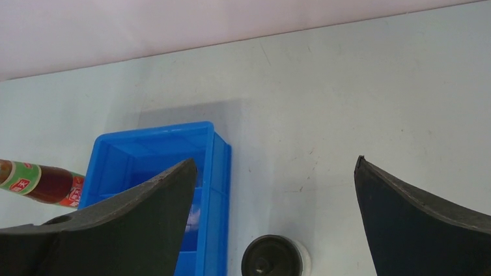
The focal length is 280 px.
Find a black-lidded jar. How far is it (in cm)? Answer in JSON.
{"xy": [275, 268], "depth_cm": 28.1}
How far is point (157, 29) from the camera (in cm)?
54.4
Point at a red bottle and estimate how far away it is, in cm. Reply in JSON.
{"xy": [51, 185], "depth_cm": 38.9}
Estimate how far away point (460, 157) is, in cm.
39.0
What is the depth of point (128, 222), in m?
0.080
